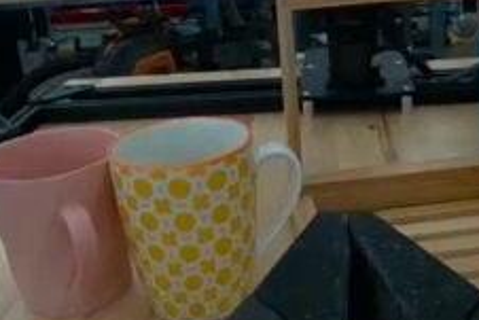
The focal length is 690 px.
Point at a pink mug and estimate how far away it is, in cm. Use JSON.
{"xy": [51, 219], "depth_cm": 39.4}
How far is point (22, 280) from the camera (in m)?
0.42
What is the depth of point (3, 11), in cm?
342.5
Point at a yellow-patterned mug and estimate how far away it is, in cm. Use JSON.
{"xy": [193, 219], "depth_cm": 37.8}
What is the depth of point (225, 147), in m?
0.41
